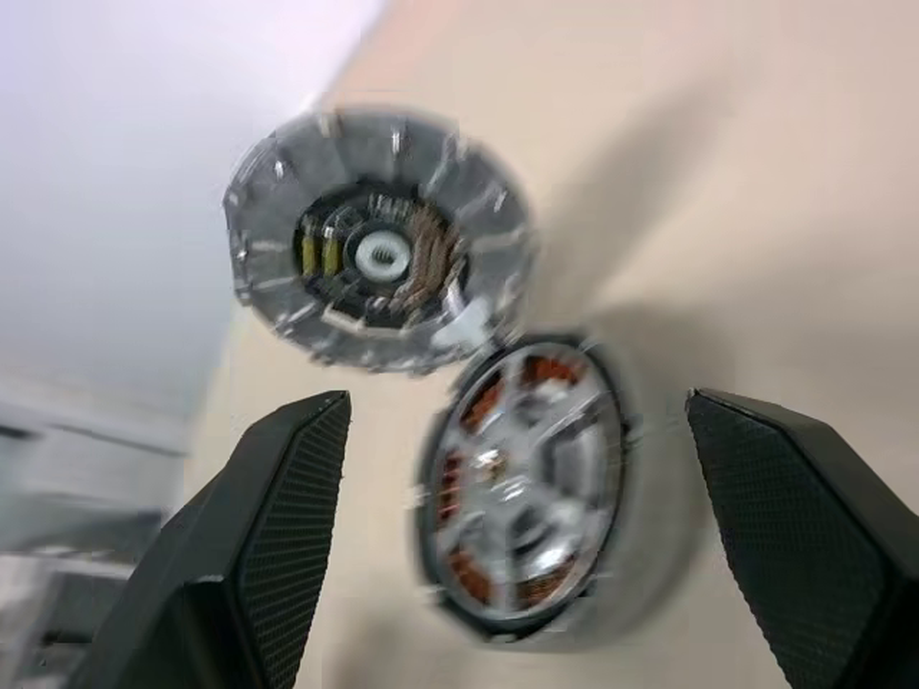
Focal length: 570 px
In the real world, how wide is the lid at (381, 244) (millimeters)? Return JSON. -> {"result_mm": 86}
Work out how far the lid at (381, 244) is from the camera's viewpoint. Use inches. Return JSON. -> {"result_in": 6.7}
